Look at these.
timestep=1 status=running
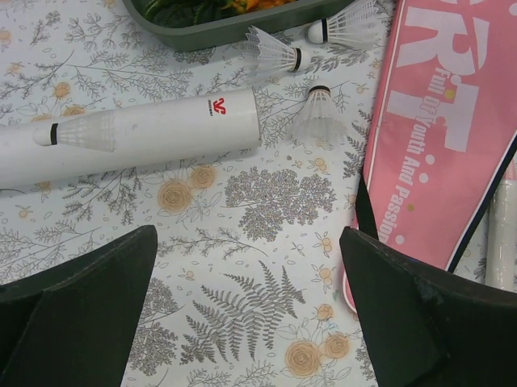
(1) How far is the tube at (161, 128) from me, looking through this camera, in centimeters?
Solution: The estimated depth of the tube at (161, 128) from the camera is 32.1 centimetres.
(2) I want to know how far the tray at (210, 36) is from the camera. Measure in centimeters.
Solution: The distance between the lens and the tray at (210, 36) is 36.3 centimetres.
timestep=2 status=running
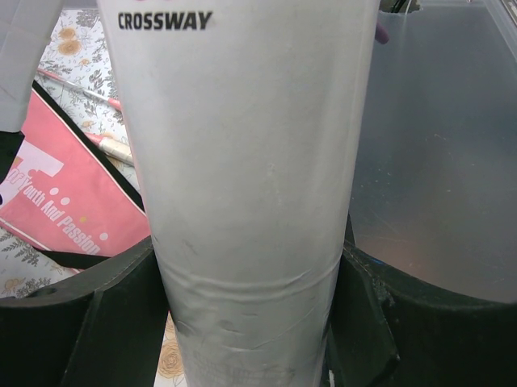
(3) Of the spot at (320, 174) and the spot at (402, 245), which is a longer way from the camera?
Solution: Of the spot at (320, 174) and the spot at (402, 245), the one with the larger depth is the spot at (402, 245).
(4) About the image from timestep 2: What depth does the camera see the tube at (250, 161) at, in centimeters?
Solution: The camera sees the tube at (250, 161) at a depth of 7.0 centimetres.
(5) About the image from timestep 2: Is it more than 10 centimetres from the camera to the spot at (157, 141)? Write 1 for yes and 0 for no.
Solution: 0
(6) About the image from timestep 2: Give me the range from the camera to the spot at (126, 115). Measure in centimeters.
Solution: Seen from the camera, the spot at (126, 115) lies at a depth of 7.8 centimetres.
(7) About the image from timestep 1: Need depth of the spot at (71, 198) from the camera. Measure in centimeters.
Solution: Relative to the camera, the spot at (71, 198) sits at a depth of 37.4 centimetres.
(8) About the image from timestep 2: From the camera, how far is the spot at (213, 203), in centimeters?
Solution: By my estimate, the spot at (213, 203) is 7.6 centimetres from the camera.
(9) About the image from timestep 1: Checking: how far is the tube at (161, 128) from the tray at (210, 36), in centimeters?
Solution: Straight-line distance, the tube at (161, 128) to the tray at (210, 36): 13.1 centimetres.
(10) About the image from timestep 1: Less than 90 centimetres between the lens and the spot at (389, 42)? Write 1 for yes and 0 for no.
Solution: 1
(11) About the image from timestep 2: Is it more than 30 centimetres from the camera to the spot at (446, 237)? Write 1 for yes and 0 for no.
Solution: 1
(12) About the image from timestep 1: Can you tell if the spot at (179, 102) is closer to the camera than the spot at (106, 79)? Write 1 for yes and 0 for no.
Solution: 1
